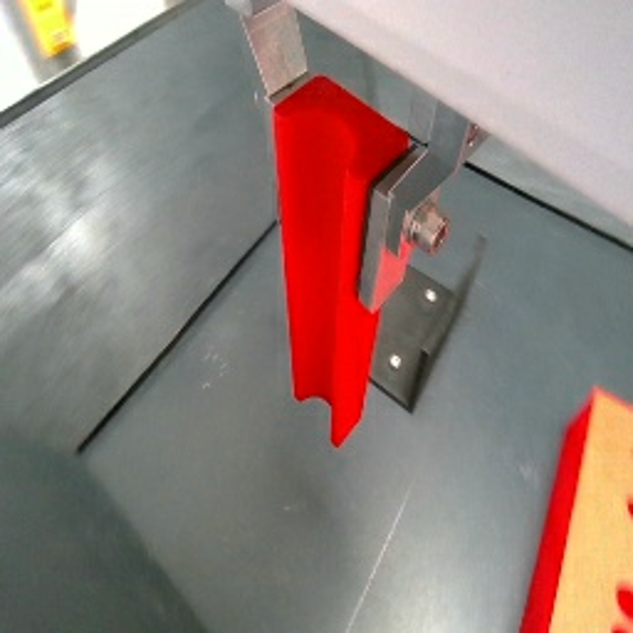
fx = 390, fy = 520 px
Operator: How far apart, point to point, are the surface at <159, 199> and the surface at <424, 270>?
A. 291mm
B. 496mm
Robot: A
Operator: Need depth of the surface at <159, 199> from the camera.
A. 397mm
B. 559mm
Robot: A
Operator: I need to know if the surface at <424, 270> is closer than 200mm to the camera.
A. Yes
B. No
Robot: B
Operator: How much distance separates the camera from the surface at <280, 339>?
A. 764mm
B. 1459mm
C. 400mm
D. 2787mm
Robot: C
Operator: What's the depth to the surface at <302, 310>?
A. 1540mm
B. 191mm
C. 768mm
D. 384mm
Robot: B
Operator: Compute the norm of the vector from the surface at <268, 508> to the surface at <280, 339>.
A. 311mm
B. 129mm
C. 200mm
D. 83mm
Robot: B
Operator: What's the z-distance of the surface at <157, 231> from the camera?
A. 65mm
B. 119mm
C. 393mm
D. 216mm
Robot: C
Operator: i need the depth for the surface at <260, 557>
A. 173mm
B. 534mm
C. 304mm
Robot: C
